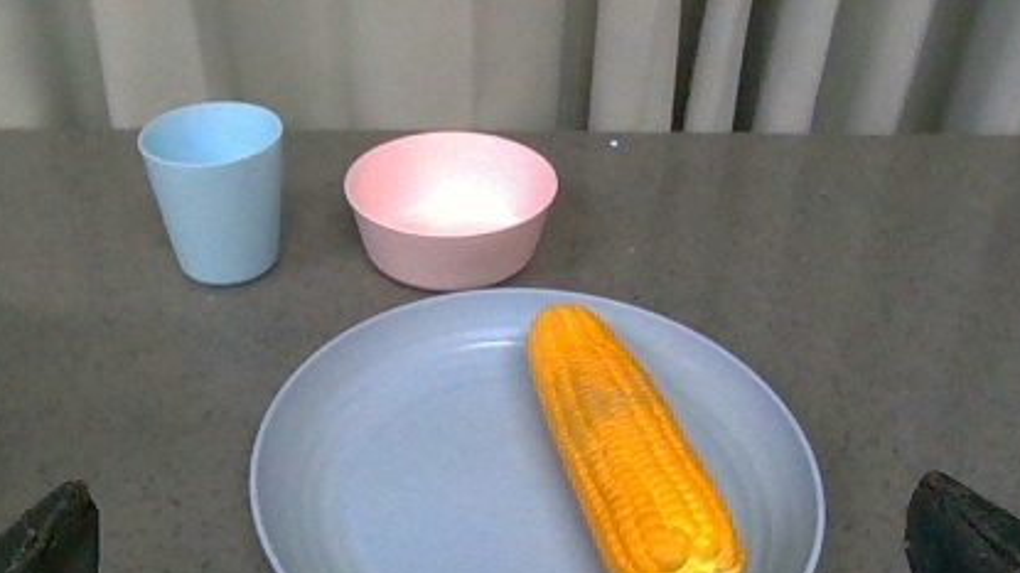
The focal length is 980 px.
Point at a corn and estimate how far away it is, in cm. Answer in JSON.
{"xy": [659, 520], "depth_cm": 33.9}
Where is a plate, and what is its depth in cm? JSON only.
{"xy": [421, 525], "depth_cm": 39.6}
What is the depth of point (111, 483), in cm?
42.4
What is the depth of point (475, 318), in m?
0.48
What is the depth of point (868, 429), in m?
0.45
